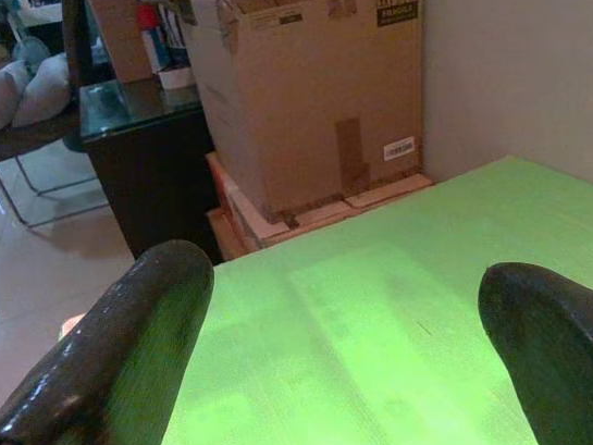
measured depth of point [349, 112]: 27.5 inches
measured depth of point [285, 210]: 28.9 inches
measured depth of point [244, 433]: 12.4 inches
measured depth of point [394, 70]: 27.4 inches
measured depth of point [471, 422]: 11.6 inches
